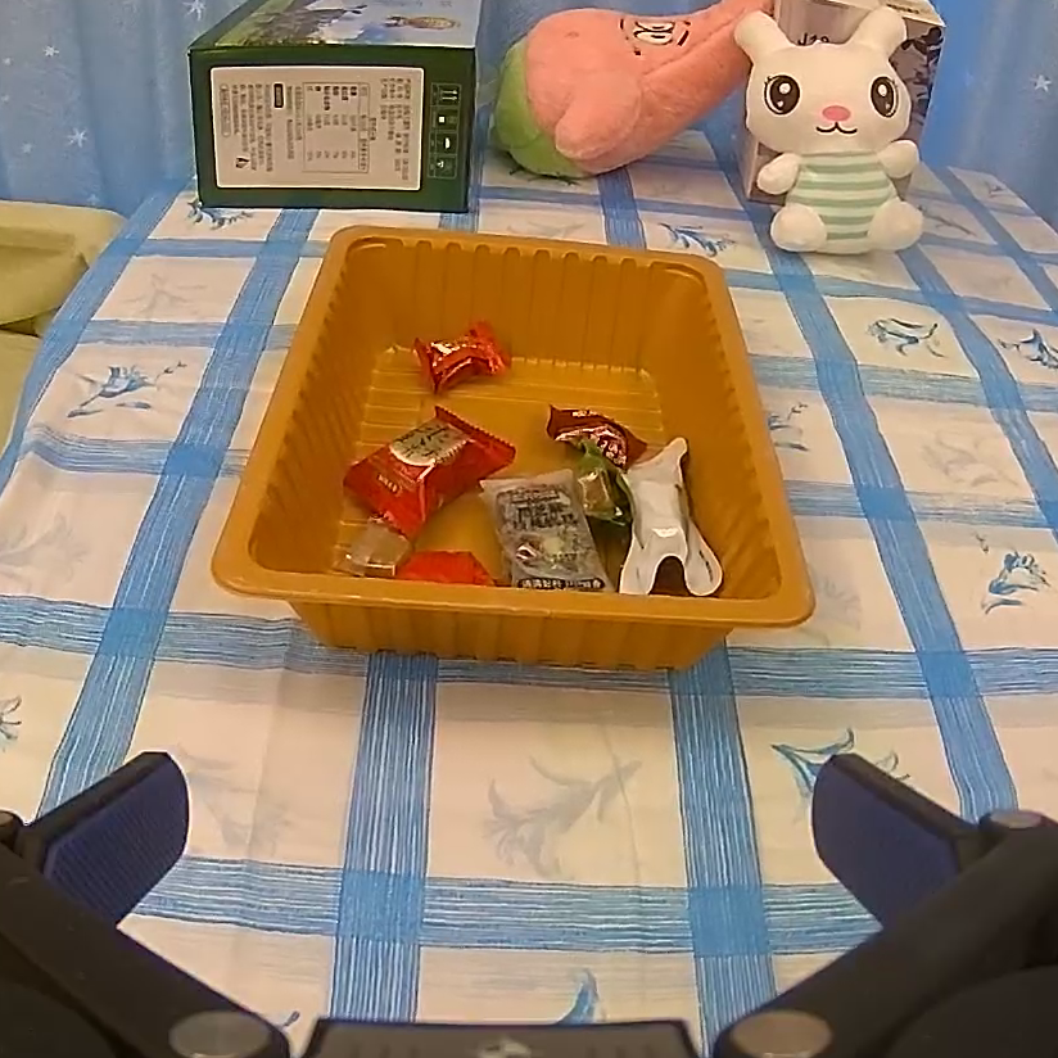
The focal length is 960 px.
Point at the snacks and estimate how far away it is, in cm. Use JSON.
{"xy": [528, 502], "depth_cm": 41.9}
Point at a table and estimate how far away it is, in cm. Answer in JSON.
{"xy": [1016, 541], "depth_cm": 45.5}
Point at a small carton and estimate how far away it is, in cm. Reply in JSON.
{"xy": [921, 17], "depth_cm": 60.7}
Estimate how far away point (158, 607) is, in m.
0.392
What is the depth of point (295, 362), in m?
0.416
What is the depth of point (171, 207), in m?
0.660
